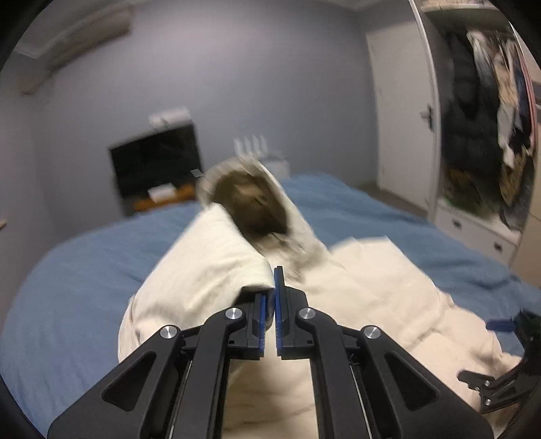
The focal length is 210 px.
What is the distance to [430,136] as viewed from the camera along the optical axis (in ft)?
4.218

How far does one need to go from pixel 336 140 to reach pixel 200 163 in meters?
1.260

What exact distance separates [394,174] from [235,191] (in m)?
2.058

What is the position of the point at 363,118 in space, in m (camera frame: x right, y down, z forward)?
(0.985, -1.107, 1.829)

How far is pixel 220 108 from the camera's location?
1362 millimetres

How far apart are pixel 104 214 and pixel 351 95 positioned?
248.0 cm

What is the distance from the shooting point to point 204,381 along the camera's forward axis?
1.78 inches

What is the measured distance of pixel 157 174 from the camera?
125.8 cm

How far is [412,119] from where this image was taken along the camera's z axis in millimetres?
1408

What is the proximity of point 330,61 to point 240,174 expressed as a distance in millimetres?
1881

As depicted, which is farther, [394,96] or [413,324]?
[394,96]

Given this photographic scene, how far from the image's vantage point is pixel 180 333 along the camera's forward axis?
65mm

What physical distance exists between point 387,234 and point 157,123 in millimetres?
1569

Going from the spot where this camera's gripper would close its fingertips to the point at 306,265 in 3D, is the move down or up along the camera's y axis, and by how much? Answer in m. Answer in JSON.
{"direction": "down", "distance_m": 0.045}

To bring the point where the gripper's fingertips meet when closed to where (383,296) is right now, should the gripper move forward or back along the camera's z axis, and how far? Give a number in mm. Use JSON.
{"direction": "forward", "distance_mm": 177}

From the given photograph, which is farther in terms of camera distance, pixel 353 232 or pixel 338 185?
pixel 338 185

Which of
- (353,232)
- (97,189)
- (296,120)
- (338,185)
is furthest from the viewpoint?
(296,120)

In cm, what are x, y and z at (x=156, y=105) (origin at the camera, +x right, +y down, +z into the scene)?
(-84.4, -87.7, 118.2)

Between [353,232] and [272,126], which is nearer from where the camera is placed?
[353,232]

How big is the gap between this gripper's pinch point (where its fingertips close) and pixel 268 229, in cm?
35.6

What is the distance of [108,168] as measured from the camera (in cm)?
116.4

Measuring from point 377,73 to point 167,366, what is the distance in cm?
251.0

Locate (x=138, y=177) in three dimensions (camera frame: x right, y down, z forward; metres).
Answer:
(-0.915, -0.323, 1.208)

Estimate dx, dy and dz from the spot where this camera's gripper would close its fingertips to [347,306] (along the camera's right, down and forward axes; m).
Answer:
(0.130, 0.106, 0.184)

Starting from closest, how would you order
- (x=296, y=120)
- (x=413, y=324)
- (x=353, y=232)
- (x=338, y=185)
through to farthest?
(x=413, y=324), (x=353, y=232), (x=338, y=185), (x=296, y=120)

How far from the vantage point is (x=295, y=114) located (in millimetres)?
1579

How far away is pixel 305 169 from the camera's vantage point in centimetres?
179.3
